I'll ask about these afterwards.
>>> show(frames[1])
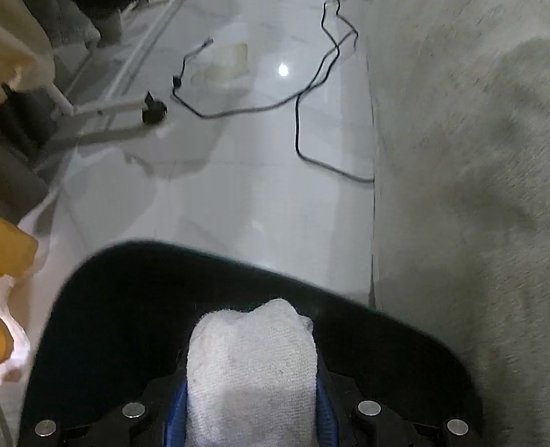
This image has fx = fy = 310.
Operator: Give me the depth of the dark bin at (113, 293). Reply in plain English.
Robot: The camera's distance to the dark bin at (113, 293) comes out to 5.7 inches.
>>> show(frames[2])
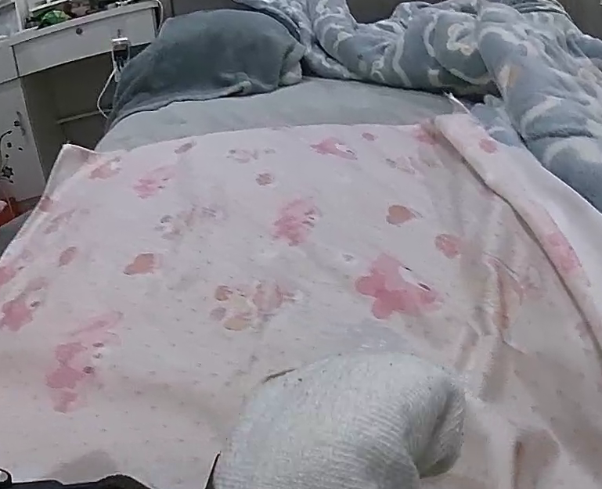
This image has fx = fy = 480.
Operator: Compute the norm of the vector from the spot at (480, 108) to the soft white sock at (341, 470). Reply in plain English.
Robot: Measured in 3D, the distance from the spot at (480, 108) to the soft white sock at (341, 470) is 23.7 inches.
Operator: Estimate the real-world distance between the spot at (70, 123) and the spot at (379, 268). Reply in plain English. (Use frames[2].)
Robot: The straight-line distance between the spot at (70, 123) and the spot at (379, 268) is 68.0 inches.
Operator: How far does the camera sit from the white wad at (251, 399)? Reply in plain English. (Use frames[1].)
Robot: From the lens, the white wad at (251, 399) is about 3.3 inches away.
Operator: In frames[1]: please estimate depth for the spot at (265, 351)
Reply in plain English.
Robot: The estimated depth of the spot at (265, 351) from the camera is 3.8 inches.
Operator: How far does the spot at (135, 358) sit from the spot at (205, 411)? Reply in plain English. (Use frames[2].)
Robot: The direct distance between the spot at (205, 411) and the spot at (135, 358) works out to 2.5 inches.
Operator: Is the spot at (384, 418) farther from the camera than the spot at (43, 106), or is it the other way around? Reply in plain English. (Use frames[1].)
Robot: Of the pair the spot at (384, 418) and the spot at (43, 106), the one farther out is the spot at (43, 106).
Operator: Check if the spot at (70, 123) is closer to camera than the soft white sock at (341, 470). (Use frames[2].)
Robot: no
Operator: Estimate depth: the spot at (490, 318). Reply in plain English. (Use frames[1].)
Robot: The depth at the spot at (490, 318) is 3.6 inches.
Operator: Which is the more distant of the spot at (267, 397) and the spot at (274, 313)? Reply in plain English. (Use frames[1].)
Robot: Of the spot at (267, 397) and the spot at (274, 313), the camera is farther from the spot at (274, 313).
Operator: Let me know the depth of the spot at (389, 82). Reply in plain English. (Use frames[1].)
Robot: In camera coordinates, the spot at (389, 82) has a depth of 11.6 inches.
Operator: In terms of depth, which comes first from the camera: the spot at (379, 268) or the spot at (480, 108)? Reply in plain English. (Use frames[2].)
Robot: Depth-wise, of the spot at (379, 268) and the spot at (480, 108), the nearer is the spot at (379, 268).
